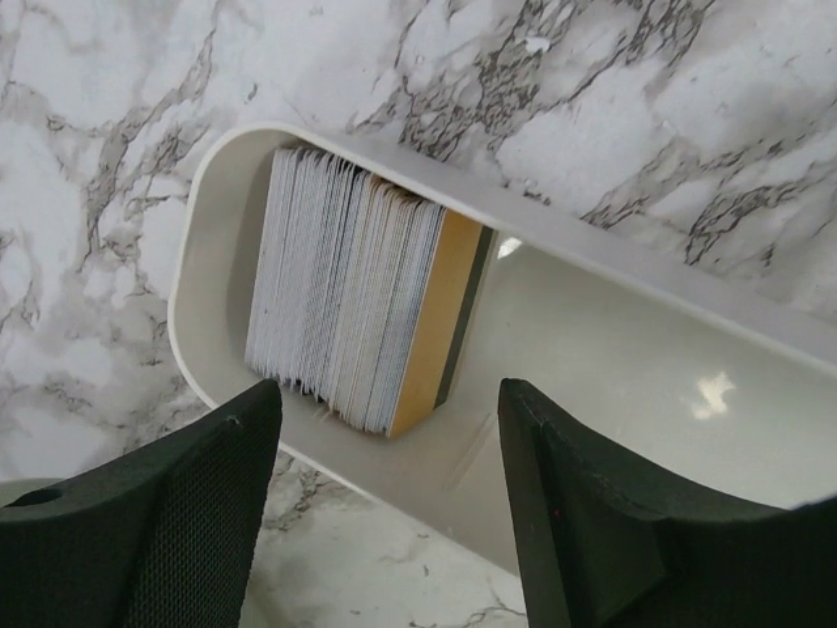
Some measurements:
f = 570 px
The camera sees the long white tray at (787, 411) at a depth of 21 cm.
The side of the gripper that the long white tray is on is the right.
